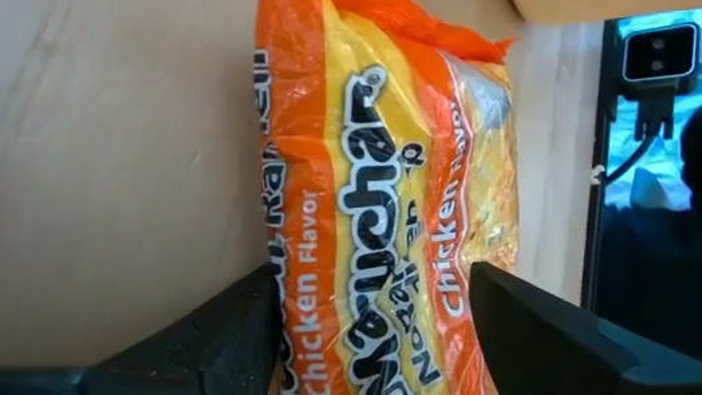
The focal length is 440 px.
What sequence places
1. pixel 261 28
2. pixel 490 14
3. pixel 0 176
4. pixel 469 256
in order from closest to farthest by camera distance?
pixel 0 176, pixel 261 28, pixel 469 256, pixel 490 14

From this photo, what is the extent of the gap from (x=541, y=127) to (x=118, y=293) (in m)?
0.200

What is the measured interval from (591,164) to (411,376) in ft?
0.784

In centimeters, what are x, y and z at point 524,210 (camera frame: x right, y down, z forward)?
(7.8, 0.6, 19.9)

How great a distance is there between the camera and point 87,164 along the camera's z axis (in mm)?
67

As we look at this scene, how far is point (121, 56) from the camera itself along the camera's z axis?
0.232 ft

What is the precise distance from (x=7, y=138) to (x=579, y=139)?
0.269m

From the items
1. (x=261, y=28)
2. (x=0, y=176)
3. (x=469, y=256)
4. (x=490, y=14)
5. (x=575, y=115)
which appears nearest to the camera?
(x=0, y=176)

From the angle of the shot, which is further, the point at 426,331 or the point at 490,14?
the point at 490,14

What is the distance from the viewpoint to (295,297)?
0.083 meters

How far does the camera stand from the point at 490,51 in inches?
5.29

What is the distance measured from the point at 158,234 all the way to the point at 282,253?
0.023 m

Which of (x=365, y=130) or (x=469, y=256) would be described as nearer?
(x=365, y=130)

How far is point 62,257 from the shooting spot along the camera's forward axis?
0.065 metres

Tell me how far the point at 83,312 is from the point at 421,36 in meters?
0.095

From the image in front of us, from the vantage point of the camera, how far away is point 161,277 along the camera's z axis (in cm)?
7.7

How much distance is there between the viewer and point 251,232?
0.303ft

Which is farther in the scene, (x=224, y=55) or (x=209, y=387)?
(x=224, y=55)

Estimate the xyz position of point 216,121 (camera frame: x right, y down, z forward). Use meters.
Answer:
(-0.026, -0.015, 0.084)

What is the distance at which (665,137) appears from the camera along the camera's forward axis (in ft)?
1.078

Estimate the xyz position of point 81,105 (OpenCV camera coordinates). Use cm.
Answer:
(-4.3, -1.5, 6.6)

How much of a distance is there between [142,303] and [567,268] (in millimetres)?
235

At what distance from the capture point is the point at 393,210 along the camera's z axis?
0.291ft
